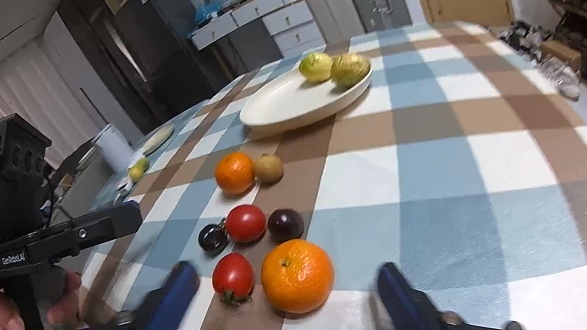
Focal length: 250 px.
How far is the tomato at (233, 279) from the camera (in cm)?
16.5
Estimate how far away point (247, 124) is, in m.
0.304
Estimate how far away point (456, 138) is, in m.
0.177
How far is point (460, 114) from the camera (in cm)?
19.2
